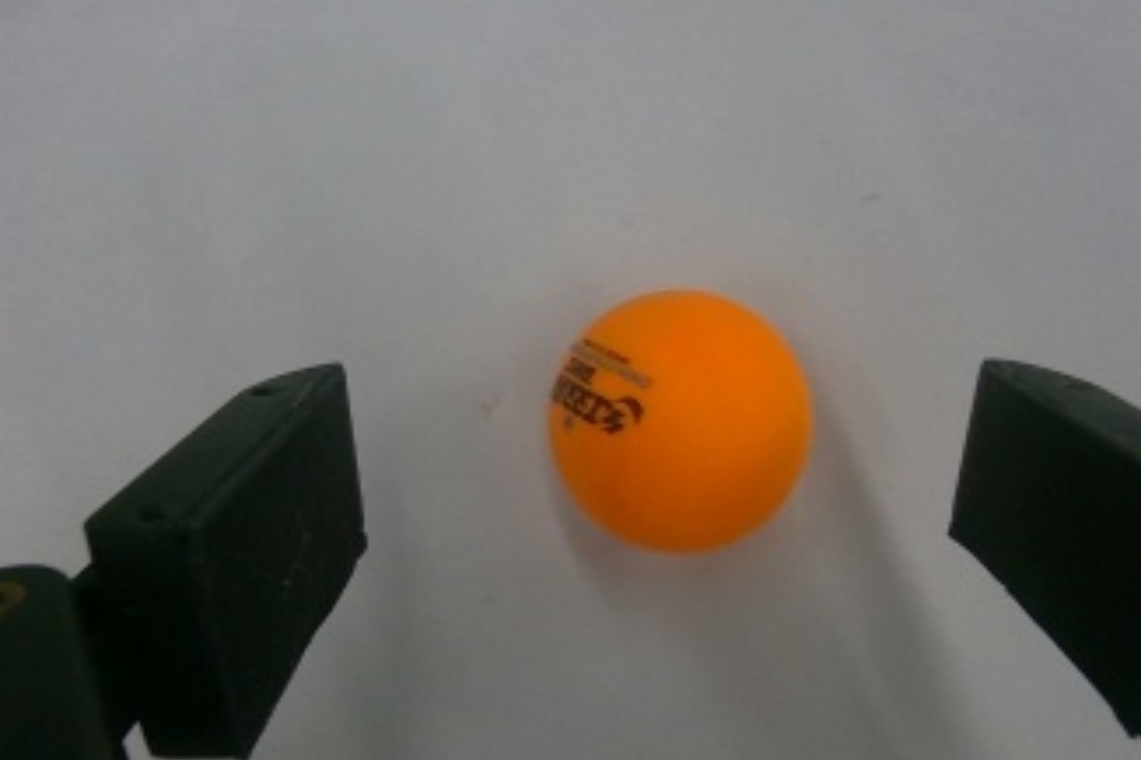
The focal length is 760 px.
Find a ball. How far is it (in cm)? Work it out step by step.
Location: (680, 422)
Opposite edges: (547, 422), (810, 422)
Span in the image = 810 - 547 = 263 px
Actual span ~ 3.7 cm
Depth = focal length * actual span / span in the image = 760 * 3.7 / 263 = 10.7 cm
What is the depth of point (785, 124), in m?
0.144
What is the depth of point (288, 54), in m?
0.152
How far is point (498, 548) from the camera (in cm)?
13.7
